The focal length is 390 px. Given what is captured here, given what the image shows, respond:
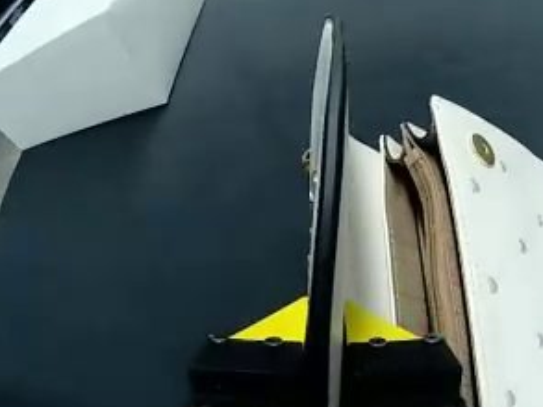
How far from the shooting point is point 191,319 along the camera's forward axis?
310mm

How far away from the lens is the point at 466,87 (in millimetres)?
335

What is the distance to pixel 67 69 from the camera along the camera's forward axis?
42.5cm

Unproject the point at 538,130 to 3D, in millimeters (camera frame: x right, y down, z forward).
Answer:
(234, -61, 284)

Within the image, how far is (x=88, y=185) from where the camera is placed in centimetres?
44.5

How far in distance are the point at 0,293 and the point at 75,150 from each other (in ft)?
0.730

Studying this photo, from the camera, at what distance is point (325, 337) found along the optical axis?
9.4 centimetres

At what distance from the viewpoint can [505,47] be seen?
34.4 centimetres

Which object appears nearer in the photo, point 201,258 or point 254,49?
point 201,258

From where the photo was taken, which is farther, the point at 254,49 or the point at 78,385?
the point at 254,49

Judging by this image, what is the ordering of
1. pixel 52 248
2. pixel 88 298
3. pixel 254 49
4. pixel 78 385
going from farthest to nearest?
pixel 254 49, pixel 52 248, pixel 88 298, pixel 78 385

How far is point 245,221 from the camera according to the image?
342 mm

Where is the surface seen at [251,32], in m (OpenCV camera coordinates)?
(-0.033, -0.233, 0.502)

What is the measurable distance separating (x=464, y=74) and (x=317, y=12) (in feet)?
0.757

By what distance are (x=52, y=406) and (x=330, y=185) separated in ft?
1.224

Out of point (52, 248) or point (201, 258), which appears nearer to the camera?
point (201, 258)

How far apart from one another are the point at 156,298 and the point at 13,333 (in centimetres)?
21.8

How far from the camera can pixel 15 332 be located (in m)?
0.369

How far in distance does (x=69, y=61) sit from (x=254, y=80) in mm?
235

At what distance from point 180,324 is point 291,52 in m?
0.327

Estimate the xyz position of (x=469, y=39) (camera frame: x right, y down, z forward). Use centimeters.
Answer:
(21.7, -18.0, 36.6)

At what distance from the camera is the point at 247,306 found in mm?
300

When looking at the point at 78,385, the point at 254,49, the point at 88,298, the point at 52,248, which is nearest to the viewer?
the point at 78,385
